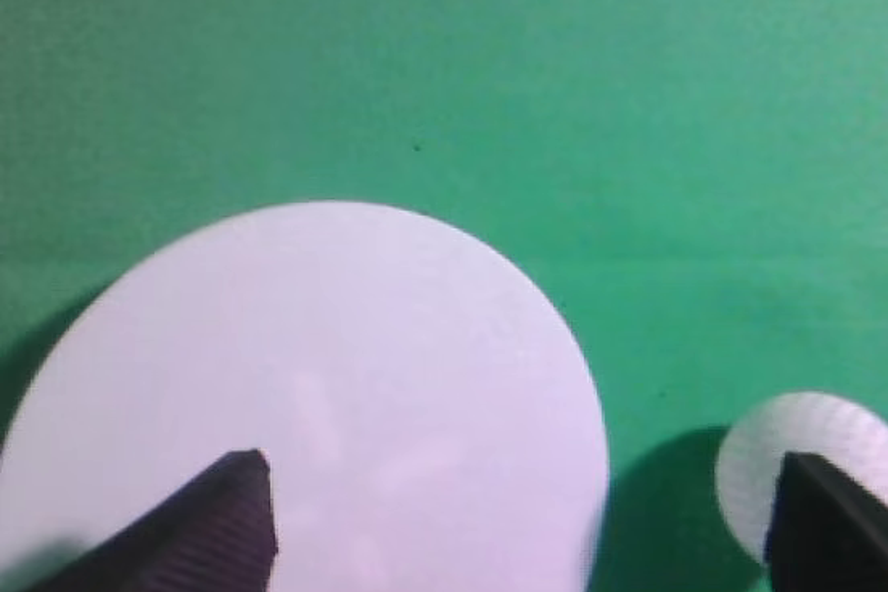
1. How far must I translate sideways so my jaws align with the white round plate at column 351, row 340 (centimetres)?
left: 3.7 cm
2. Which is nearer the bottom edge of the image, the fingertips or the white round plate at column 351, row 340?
the fingertips
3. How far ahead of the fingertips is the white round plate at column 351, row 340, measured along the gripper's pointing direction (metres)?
0.052 m
